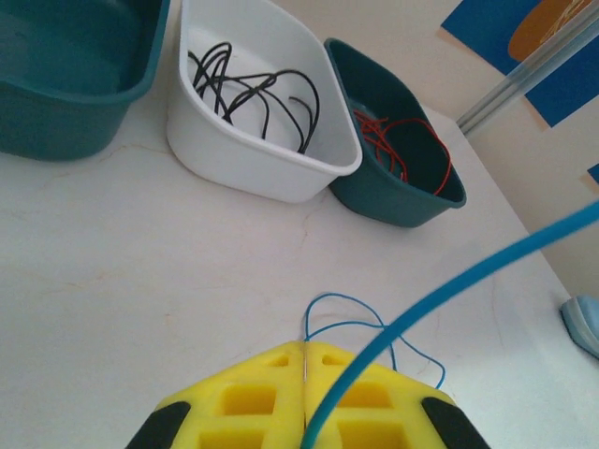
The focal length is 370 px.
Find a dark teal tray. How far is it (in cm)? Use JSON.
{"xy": [374, 201], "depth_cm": 35.9}
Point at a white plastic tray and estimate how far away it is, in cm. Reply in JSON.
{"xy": [234, 159], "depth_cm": 26.2}
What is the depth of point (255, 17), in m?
0.408
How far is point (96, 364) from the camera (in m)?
0.178
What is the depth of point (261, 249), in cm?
28.2
